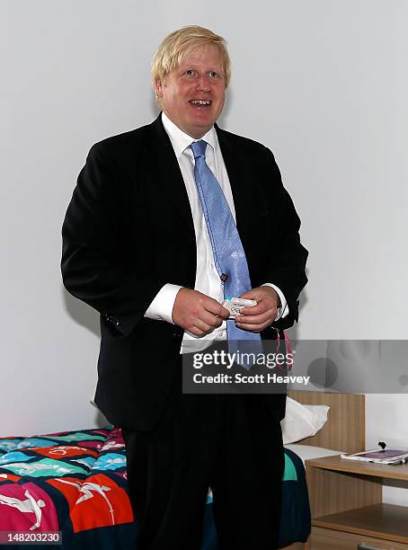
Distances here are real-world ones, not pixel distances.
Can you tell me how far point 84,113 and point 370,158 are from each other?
121 centimetres

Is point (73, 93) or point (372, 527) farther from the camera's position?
point (73, 93)

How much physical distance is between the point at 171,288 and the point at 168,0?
256cm

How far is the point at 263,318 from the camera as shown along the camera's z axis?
1590mm

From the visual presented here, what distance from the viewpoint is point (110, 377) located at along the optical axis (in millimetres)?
1605

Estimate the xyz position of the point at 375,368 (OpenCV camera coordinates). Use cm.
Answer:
(63, 34, 305)

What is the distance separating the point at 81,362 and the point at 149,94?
1.23 meters

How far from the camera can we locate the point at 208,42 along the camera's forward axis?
1.71m

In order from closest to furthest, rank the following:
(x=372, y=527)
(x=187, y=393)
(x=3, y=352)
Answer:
(x=187, y=393) → (x=372, y=527) → (x=3, y=352)

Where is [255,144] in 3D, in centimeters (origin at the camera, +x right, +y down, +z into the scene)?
(12, -29, 186)

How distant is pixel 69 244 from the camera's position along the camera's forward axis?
160cm

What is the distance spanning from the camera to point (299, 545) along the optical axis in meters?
2.72

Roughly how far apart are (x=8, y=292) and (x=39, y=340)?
23 cm

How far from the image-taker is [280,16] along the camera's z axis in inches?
134

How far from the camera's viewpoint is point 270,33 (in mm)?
3434

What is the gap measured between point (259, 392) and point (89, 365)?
6.40 ft

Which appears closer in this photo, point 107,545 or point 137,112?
point 107,545

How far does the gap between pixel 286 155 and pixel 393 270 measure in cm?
69

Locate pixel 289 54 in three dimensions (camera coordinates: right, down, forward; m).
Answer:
(0.35, -0.89, 3.36)

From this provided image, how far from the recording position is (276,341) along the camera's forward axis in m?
1.71

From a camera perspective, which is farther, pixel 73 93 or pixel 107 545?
pixel 73 93

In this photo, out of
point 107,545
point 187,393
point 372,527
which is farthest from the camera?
point 372,527

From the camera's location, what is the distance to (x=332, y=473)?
113 inches
